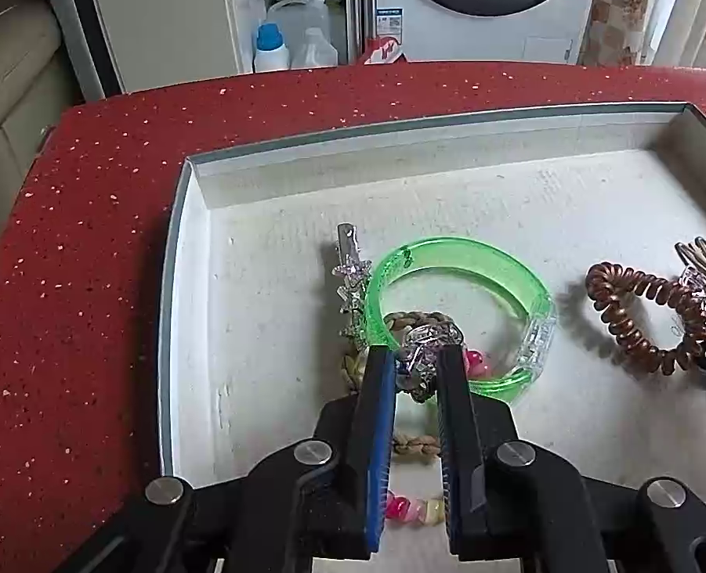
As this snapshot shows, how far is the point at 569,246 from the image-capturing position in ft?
0.703

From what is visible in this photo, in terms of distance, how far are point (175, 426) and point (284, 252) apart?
0.101 m

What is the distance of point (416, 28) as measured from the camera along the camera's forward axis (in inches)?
41.66

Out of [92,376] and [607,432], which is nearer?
[607,432]

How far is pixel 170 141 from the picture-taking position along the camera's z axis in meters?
0.288

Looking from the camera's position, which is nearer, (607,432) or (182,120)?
(607,432)

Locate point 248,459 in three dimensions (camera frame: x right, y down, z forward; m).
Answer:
(-0.040, 0.065, 0.171)

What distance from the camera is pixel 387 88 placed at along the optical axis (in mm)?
305

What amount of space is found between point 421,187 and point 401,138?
28mm

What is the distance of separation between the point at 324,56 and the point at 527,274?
965 mm

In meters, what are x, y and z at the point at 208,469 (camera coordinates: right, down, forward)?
(-0.055, 0.068, 0.165)

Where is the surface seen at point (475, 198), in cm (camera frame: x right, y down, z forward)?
(6.1, -4.4, 23.5)

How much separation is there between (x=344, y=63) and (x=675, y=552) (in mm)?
1164

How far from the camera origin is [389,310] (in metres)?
0.201

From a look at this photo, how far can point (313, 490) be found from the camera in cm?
8.0

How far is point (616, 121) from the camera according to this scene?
235mm

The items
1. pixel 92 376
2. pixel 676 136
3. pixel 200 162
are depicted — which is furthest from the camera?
pixel 676 136

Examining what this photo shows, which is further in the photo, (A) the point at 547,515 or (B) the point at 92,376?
(B) the point at 92,376

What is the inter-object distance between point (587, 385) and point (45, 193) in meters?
0.327

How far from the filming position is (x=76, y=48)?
770mm

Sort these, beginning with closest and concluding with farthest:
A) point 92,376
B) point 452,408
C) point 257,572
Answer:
point 257,572 → point 452,408 → point 92,376

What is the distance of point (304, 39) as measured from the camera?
1.015 m

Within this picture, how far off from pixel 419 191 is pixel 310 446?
17.8 centimetres
